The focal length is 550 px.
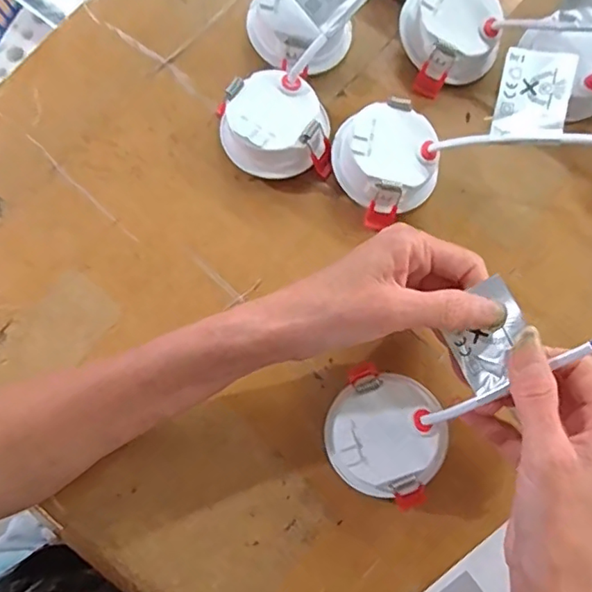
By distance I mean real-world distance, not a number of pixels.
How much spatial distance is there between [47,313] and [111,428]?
0.114 meters

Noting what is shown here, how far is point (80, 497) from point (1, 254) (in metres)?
0.171

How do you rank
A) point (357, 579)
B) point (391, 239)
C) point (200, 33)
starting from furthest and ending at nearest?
point (200, 33) > point (357, 579) > point (391, 239)

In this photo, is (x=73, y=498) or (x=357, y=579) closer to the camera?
(x=357, y=579)

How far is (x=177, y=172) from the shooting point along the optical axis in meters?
0.396

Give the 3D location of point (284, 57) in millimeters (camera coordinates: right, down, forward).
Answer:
(-7, -160, 393)

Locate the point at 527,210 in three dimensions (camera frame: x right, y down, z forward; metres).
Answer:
(0.159, -0.058, 0.370)

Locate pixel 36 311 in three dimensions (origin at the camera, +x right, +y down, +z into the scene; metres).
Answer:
(-0.169, 0.012, 0.375)

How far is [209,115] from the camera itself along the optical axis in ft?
1.344

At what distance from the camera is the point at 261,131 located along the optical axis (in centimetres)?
36.2

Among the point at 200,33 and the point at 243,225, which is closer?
the point at 243,225

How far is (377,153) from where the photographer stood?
0.353m

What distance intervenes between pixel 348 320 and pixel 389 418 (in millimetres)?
76

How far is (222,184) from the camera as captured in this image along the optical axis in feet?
1.288

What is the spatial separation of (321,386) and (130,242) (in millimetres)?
161

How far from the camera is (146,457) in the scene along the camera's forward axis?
0.343 m

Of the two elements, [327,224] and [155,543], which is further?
[327,224]

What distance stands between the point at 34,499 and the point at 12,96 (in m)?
0.279

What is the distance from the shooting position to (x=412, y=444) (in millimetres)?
298

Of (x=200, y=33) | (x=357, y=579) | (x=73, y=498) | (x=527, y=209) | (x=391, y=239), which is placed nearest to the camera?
(x=391, y=239)

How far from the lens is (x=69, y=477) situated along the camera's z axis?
0.319 metres

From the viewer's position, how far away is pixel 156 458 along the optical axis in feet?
1.122

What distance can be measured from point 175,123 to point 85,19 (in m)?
0.107
